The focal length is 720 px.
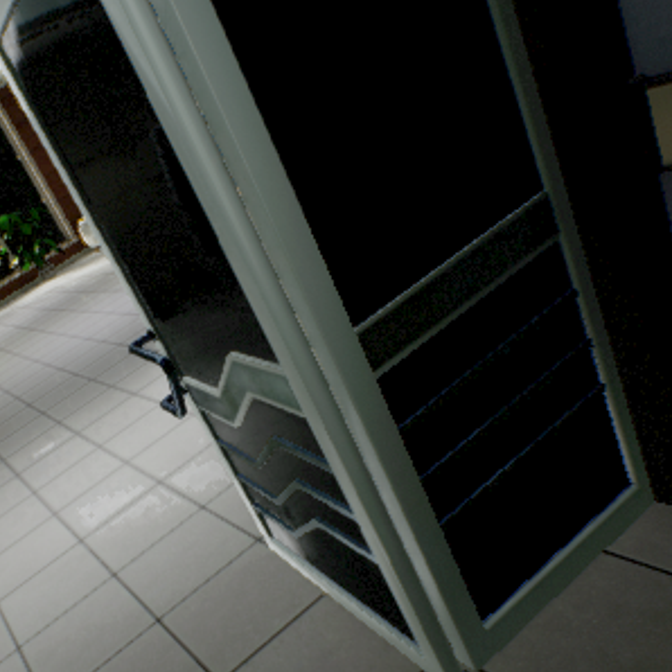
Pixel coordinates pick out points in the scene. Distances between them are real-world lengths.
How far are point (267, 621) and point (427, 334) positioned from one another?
119 cm

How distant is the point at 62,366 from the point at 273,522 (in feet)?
16.3

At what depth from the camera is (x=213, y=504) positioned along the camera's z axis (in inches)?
124

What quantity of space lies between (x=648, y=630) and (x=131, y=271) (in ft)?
5.45

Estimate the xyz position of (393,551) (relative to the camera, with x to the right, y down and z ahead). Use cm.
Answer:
(12, 49, 164)

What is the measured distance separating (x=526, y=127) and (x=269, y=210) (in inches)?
28.2

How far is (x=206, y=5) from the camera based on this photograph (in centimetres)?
133

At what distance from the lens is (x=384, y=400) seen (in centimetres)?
162

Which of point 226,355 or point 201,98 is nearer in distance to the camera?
point 201,98

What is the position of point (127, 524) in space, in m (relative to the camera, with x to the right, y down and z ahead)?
(-1.01, 0.91, 3.28)

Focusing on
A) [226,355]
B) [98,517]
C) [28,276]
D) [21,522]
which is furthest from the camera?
[28,276]

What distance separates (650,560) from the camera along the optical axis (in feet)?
6.66

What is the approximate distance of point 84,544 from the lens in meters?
3.26

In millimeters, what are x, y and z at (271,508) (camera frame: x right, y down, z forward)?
(-222, 584, 2375)

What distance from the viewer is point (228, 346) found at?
1803mm

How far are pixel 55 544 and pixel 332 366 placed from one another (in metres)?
2.51

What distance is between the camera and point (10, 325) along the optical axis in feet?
34.3

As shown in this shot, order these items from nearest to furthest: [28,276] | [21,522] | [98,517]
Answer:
[98,517] < [21,522] < [28,276]

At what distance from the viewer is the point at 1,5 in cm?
172

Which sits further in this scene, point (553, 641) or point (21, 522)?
point (21, 522)

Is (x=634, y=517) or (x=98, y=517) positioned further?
(x=98, y=517)

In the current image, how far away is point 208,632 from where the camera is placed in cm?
235

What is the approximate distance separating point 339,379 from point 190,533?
173 centimetres
